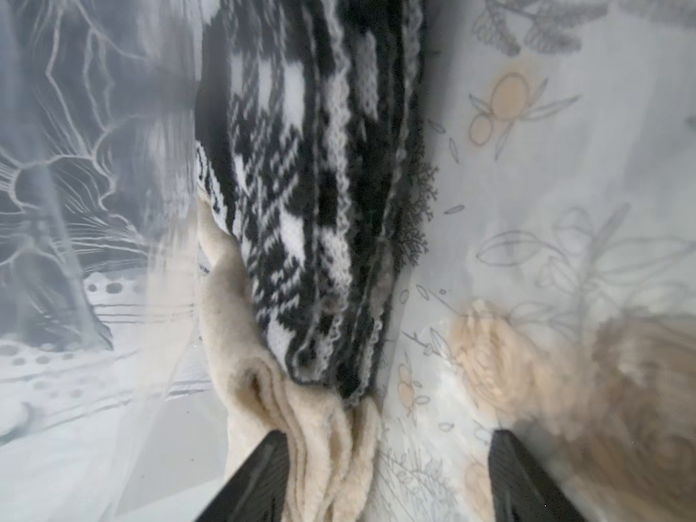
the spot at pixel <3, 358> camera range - 48.6 centimeters
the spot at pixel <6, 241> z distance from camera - 45.2 centimeters
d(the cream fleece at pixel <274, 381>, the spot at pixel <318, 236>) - 6.0 centimeters
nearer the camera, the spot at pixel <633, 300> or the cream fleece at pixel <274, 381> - the spot at pixel <633, 300>
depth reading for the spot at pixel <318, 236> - 11.1 centimeters
